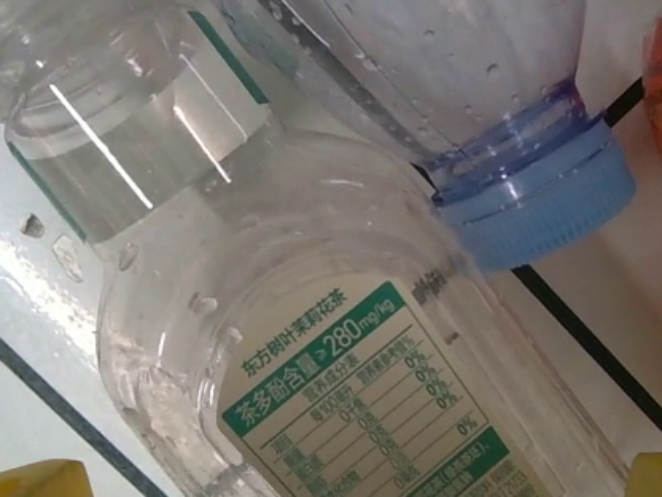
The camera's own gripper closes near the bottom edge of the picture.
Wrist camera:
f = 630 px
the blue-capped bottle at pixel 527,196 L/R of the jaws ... right
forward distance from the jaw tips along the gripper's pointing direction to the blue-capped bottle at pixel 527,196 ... 23 millimeters
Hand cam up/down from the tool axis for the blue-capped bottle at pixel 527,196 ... up
